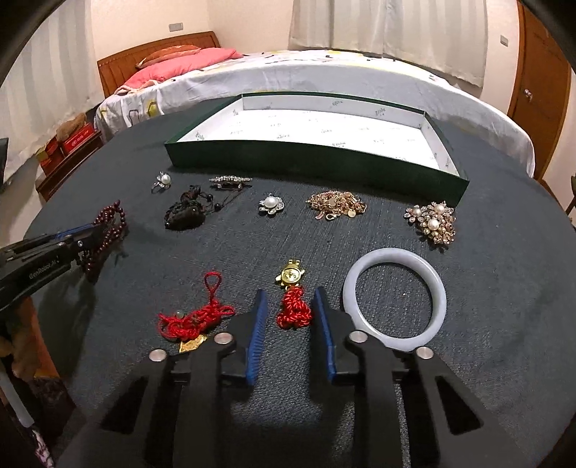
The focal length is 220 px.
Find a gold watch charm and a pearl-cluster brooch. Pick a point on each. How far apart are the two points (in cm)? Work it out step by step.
Gold watch charm: at (291, 275), depth ≈ 13.4 cm
Pearl-cluster brooch: at (435, 218), depth ≈ 14.7 cm
Gap across the image ≈ 11.9 cm
Depth gap = 14.7 - 13.4 = 1.3 cm
Straight-line distance = sqrt(gap across the image^2 + depth gap^2) = sqrt(11.9^2 + 1.3^2) = 12.0 cm
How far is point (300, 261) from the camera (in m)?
0.15
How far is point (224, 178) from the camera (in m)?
0.19
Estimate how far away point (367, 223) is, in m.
0.16
